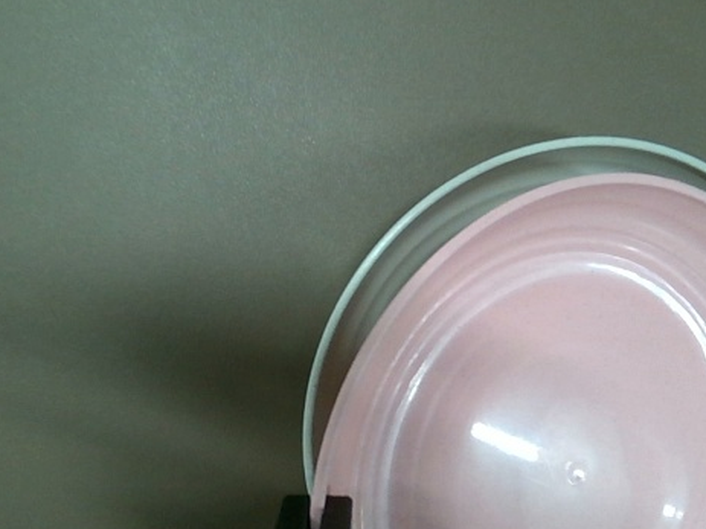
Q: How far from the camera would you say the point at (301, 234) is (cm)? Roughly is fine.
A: 21
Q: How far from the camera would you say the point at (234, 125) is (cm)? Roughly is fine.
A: 20
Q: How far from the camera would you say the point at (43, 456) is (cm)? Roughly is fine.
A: 20
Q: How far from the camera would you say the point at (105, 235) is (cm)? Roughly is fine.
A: 20
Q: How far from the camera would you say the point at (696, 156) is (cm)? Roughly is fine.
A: 23
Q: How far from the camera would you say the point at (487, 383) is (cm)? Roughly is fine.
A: 18
